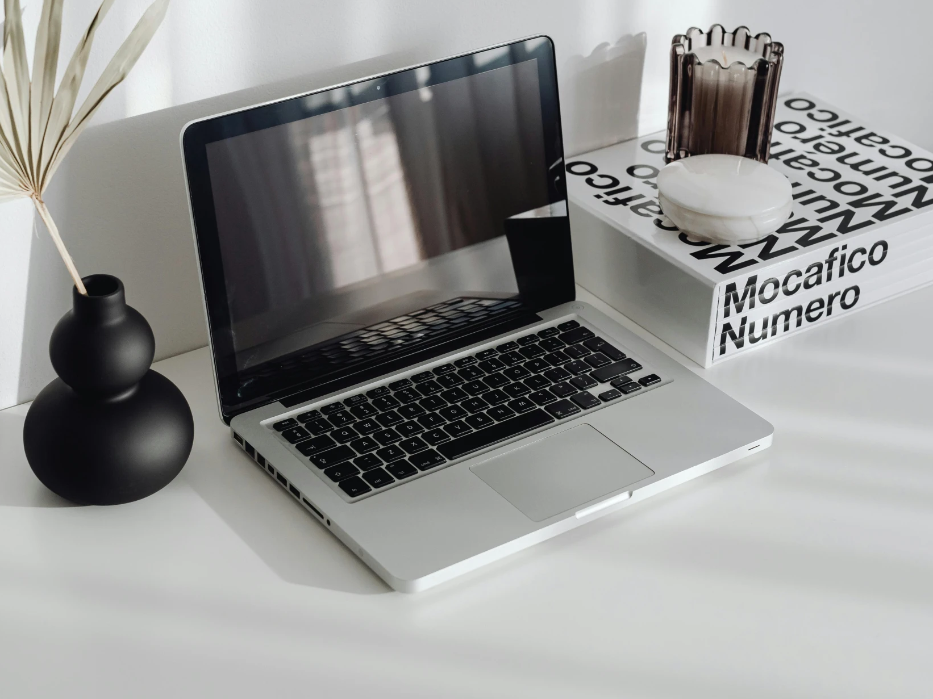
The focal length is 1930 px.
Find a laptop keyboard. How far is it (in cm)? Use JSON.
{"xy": [460, 407], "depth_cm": 132.0}
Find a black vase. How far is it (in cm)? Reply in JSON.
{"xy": [105, 404], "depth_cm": 124.3}
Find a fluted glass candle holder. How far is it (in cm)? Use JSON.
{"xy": [723, 93], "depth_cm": 149.5}
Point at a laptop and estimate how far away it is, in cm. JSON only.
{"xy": [430, 322], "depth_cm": 138.5}
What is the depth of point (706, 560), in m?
1.216
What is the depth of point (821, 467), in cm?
129.4
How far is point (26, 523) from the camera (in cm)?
125.0
